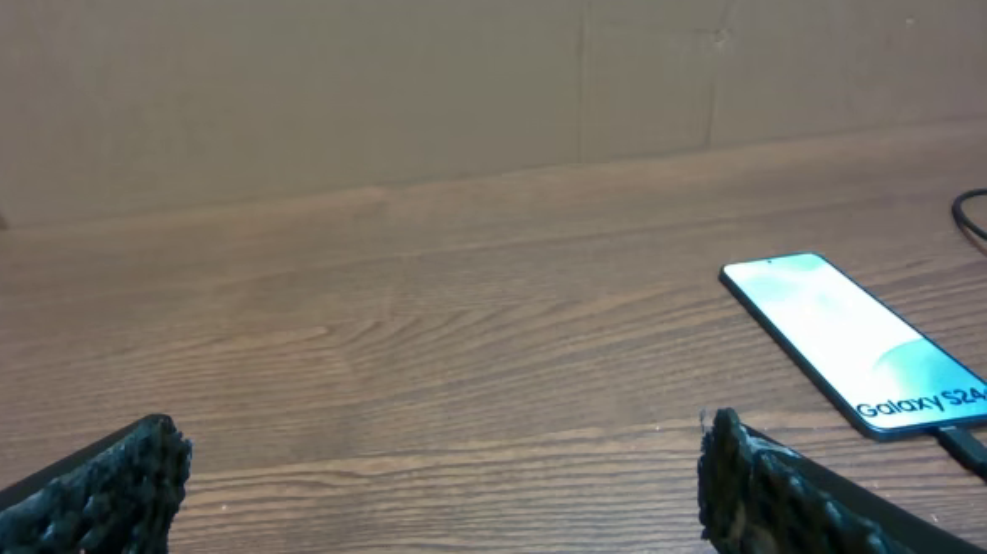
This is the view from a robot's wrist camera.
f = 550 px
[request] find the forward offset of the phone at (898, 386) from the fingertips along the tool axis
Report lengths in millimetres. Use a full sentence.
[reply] Projected onto the approach axis, the distance from the fingertips to the phone at (898, 386) comes to 159 millimetres.
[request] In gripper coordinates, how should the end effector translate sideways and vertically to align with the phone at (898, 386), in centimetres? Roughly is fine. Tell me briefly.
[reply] You'd move 24 centimetres right and 12 centimetres down.
